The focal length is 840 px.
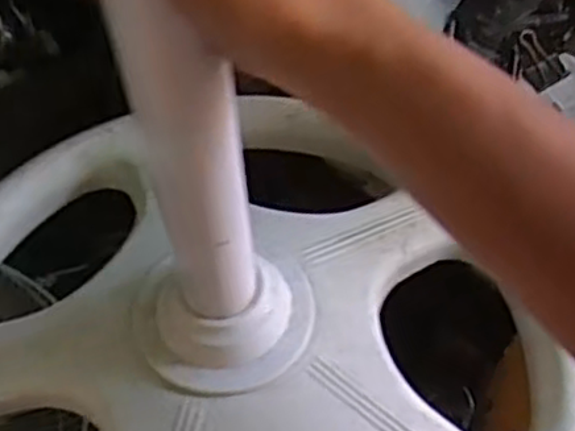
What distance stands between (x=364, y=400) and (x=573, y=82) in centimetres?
50.4

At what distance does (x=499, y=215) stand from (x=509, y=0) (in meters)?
0.693

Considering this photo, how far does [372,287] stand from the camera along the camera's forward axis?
476mm

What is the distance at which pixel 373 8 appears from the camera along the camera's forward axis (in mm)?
241

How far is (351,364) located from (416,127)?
214 millimetres

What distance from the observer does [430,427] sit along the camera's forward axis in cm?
44.1

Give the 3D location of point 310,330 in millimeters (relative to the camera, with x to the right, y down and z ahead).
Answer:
(13, 61, 441)

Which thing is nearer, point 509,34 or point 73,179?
point 73,179

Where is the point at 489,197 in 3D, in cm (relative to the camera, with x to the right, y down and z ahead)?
(6.3, -0.6, 25.7)

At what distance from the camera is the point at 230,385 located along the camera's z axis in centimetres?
42.4

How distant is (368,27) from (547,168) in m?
0.069

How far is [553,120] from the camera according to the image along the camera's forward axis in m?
0.256

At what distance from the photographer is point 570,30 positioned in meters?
0.876

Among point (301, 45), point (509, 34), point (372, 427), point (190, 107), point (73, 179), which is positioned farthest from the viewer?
point (509, 34)

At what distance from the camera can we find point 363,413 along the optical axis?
16.98 inches

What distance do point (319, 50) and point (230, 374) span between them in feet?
0.741

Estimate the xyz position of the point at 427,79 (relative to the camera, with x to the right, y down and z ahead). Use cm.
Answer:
(4.1, -3.9, 24.3)

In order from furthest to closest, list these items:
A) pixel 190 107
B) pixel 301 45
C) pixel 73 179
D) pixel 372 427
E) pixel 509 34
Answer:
pixel 509 34
pixel 73 179
pixel 372 427
pixel 190 107
pixel 301 45

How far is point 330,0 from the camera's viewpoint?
0.237 m

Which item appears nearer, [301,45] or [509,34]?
[301,45]

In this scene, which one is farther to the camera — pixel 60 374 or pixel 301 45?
pixel 60 374

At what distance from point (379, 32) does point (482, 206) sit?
0.210 feet

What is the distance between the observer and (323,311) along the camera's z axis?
451 millimetres
